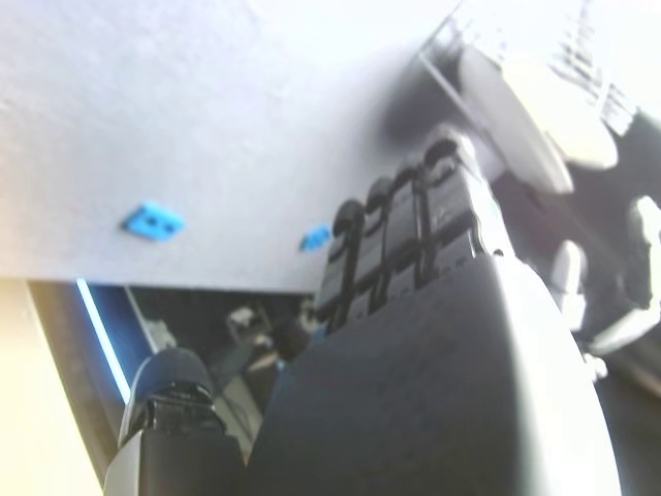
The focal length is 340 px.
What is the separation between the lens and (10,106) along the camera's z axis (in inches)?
6.75

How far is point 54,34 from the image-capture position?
0.525ft

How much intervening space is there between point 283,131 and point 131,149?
12.4 centimetres

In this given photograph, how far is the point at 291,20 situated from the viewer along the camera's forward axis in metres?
0.231

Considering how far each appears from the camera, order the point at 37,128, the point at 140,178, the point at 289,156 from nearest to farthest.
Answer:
1. the point at 37,128
2. the point at 140,178
3. the point at 289,156

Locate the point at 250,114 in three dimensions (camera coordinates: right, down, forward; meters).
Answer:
(-0.082, -0.119, 0.271)

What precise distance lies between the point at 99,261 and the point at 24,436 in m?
0.260

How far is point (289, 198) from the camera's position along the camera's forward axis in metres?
0.396

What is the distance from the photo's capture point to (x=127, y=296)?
23.61 inches

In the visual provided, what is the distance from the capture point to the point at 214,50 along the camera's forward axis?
8.47 inches

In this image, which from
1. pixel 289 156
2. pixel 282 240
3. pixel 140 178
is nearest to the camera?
pixel 140 178

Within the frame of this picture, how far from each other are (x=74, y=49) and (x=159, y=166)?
96 mm

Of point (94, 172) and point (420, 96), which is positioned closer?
point (94, 172)

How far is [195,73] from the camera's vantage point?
219 mm

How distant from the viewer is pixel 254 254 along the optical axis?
0.447 metres

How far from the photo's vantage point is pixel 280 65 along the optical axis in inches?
9.96

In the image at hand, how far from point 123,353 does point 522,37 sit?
70.1 cm

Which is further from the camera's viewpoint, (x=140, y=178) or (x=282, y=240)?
(x=282, y=240)

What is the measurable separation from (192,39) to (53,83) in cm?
7.9

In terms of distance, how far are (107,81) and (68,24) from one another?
0.033 m

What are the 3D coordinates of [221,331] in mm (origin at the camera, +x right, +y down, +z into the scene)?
(-534, 273, 1376)

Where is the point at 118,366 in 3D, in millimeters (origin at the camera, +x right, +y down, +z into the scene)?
(-340, 148, 488)

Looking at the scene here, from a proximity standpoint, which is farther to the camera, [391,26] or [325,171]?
[325,171]
